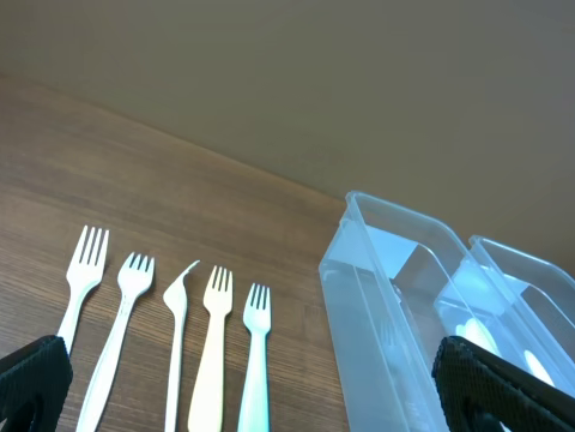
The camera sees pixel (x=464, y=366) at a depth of 8.7 centimetres.
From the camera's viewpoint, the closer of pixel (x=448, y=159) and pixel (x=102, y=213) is pixel (x=102, y=213).
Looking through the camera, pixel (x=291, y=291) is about 40.7 centimetres away.
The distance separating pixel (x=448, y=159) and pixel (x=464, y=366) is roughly 58.4 centimetres.
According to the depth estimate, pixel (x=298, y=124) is 59.5 centimetres from the camera.
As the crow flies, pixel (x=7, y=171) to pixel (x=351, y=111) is 44.7 centimetres.
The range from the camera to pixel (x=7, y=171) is 37.2 centimetres.
